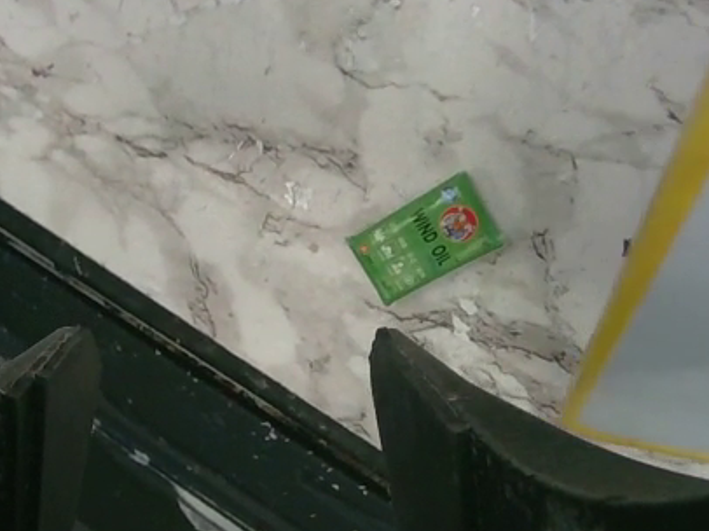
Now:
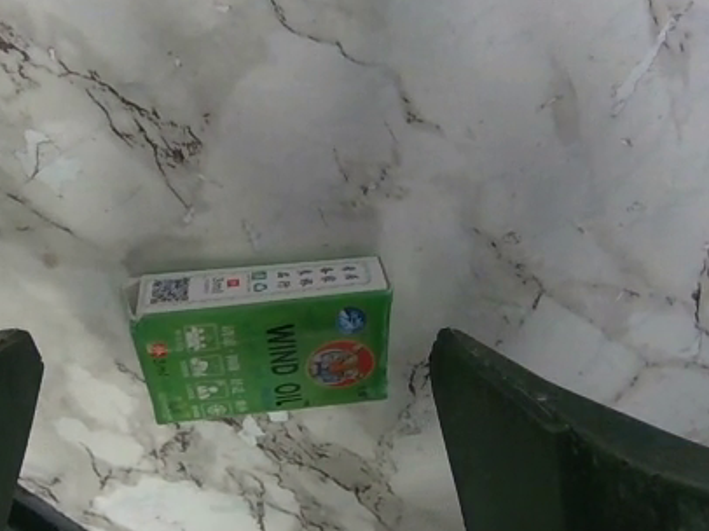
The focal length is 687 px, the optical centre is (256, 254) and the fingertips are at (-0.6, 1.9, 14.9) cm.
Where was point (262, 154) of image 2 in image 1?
[385, 147]
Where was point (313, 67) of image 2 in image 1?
[387, 98]
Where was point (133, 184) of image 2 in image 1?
[337, 188]
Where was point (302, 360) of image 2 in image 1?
[437, 228]
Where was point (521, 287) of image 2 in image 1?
[558, 159]
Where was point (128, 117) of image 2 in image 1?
[324, 157]
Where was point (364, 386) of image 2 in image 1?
[481, 236]
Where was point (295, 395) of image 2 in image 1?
[445, 254]
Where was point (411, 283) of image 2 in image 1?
[494, 183]
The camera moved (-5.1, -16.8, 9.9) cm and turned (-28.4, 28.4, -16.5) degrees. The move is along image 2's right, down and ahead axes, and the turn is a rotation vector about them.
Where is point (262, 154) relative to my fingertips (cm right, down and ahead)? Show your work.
Match in image 1: (385, 147)
Lens distortion: small
Corrected for the turn = (385, 147) rotated by (28.4, -28.4, 16.5) degrees = (116, -278)
Shift in y = -278 - 154 = -432 px
Pixels from centre = -278 - 254 = -532 px
Depth = (focal length · move down - pixels from centre · move ahead) / shift = (687 · (-16.8) - (-532) · 9.9) / (-432) = (-11541.6 - (-5266.8)) / (-432) = -6274.8 / (-432) = 14.5 cm
Right of the camera = (x - centre x) · depth / focal length = (262 - 256) · 14.5 / 687 = 0.1 cm
Down from the camera = (y - centre y) · depth / focal length = (154 - 254) · 14.5 / 687 = -2.1 cm
Offset = (right, down, depth) - fingertips = (0.1, -2.1, 14.5) - (-0.6, 1.9, 14.9) = (0.7, -4.0, -0.4) cm
If I closed now, would that point be between the fingertips? no
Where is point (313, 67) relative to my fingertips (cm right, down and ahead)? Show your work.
Match in image 1: (387, 98)
Lens distortion: small
Corrected for the turn = (387, 98) rotated by (28.4, -28.4, 16.5) degrees = (137, -348)
Shift in y = -348 - 67 = -415 px
Pixels from centre = -348 - 254 = -602 px
Depth = (focal length · move down - pixels from centre · move ahead) / shift = (687 · (-16.8) - (-602) · 9.9) / (-415) = (-11541.6 - (-5959.8)) / (-415) = -5581.8 / (-415) = 13.5 cm
Right of the camera = (x - centre x) · depth / focal length = (313 - 256) · 13.5 / 687 = 1.1 cm
Down from the camera = (y - centre y) · depth / focal length = (67 - 254) · 13.5 / 687 = -3.7 cm
Offset = (right, down, depth) - fingertips = (1.1, -3.7, 13.5) - (-0.6, 1.9, 14.9) = (1.7, -5.6, -1.4) cm
If I closed now, would that point be between the fingertips? no
